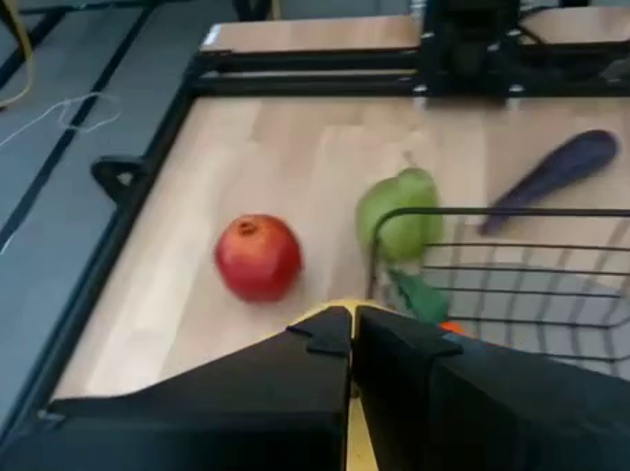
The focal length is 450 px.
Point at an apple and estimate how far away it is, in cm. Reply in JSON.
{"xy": [258, 261], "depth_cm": 37.3}
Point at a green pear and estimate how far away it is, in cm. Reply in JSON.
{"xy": [407, 191], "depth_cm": 36.9}
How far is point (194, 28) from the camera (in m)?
2.333
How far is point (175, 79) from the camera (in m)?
2.111
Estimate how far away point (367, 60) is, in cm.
57.3
